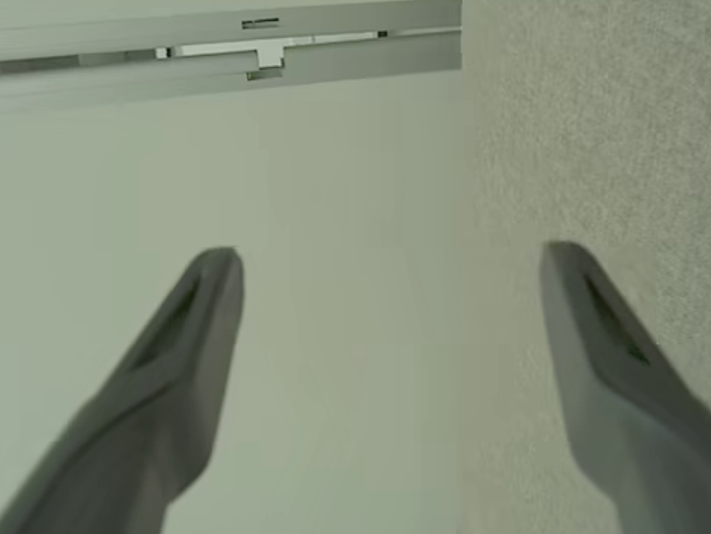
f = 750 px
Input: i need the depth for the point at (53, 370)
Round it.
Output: 37 inches.
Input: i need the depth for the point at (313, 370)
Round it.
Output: 39 inches.
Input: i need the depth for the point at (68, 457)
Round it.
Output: 3 inches.
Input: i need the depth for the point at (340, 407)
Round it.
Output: 40 inches.
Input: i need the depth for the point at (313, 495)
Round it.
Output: 44 inches.
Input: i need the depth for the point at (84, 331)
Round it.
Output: 36 inches.
